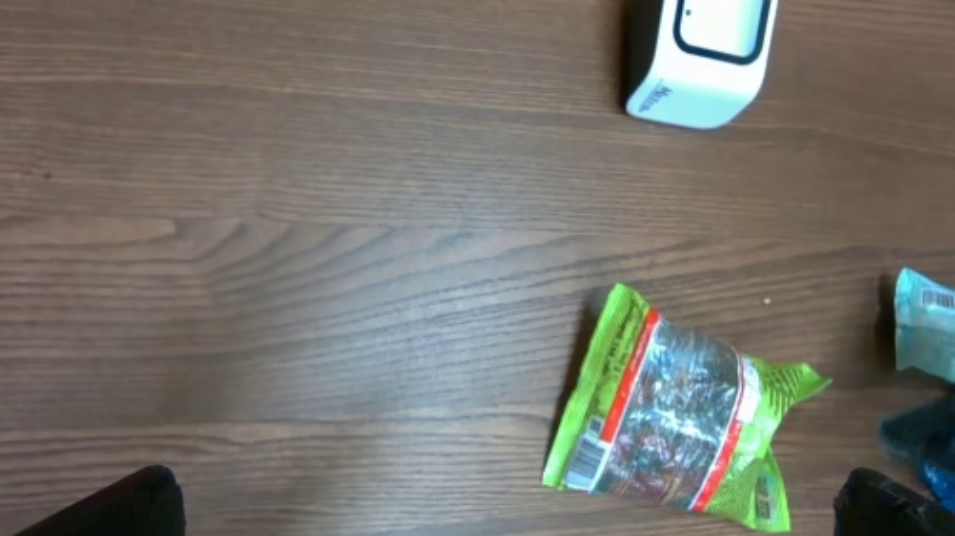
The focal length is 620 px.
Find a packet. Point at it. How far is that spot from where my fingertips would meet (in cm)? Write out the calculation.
Where the fingertips would meet: pixel (495, 503), depth ≈ 9.5 cm
Packet: pixel (677, 405), depth ≈ 40.1 cm
Forward = object depth − fingertip depth = 40.1 − 9.5 = 30.6 cm
Right of the fingertips ≈ 11.5 cm
Down from the fingertips ≈ 4.5 cm
Total distance = √(forward² + right² + down²) = √(30.6² + 11.5² + 4.5²) = 33.0 cm
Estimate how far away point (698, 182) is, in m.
0.490
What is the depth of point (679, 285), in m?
0.470
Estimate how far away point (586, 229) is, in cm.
45.5
